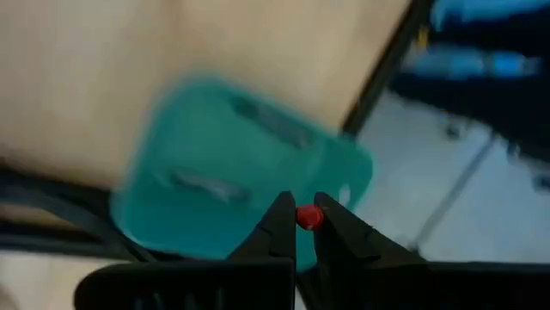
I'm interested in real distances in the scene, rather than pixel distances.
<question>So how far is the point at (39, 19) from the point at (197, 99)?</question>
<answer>12.9 centimetres</answer>
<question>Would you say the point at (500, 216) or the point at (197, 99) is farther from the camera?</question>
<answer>The point at (500, 216), I'd say.</answer>
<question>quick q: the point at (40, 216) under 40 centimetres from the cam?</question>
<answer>Yes.</answer>
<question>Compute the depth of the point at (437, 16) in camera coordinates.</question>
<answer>32.4 centimetres, roughly.</answer>
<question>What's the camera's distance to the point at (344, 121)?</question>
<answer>It's 34.0 centimetres away.</answer>
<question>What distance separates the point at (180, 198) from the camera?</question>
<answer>28.3 centimetres from the camera.</answer>
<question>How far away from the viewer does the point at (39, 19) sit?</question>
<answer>20.9 centimetres or so.</answer>
